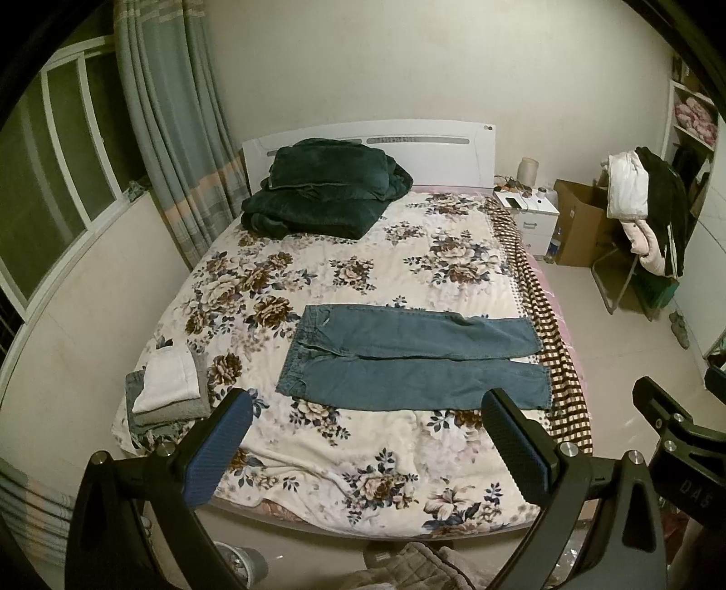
(1) Estimate depth: point (289,184). (Unit: cm)
Solution: about 135 cm
(2) Which is closest to the camera between point (267,230) and point (468,274)?
Solution: point (468,274)
(3) So how far away from us is point (410,149) in this picture? (Unit: cm)
Solution: about 161 cm
